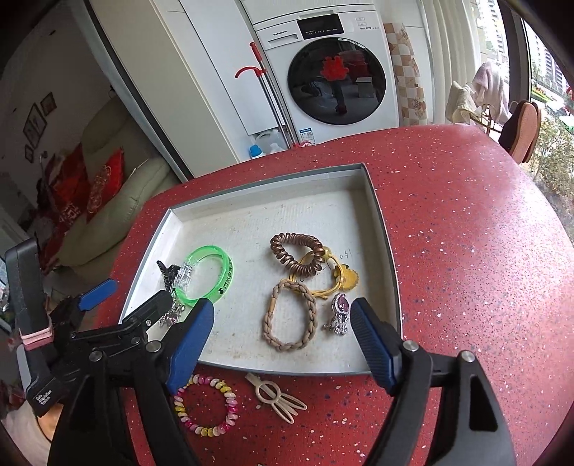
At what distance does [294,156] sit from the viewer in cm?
35.0

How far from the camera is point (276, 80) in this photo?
2.815ft

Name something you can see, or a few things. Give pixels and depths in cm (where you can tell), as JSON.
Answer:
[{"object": "red speckled table", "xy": [466, 269], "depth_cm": 15.0}, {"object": "brown spiral hair tie", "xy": [296, 251]}, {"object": "cream hair clip", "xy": [278, 396], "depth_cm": 14.4}, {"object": "yellow hair tie", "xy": [332, 276]}, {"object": "white front-loading washing machine", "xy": [333, 75], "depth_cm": 81.3}, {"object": "jewelled purple-stone clip", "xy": [339, 314], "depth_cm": 16.1}]

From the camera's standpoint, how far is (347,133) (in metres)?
1.070

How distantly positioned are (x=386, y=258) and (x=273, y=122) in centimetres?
116.5

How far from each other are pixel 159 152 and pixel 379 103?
4.006 ft

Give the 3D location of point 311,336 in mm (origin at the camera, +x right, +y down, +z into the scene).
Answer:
(24, 73, 165)

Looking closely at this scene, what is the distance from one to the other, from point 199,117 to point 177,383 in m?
0.974

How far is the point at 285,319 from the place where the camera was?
18.6 centimetres

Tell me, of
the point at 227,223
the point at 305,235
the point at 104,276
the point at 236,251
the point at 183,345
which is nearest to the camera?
the point at 183,345

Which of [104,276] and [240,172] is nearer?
[240,172]

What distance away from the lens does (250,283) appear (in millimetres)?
221

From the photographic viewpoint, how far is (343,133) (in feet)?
3.525

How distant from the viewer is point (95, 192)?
3.262 ft

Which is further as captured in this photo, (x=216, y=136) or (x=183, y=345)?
(x=216, y=136)

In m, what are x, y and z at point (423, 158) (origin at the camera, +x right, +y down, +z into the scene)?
(0.204, -0.124, 0.249)

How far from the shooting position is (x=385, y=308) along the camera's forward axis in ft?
0.519
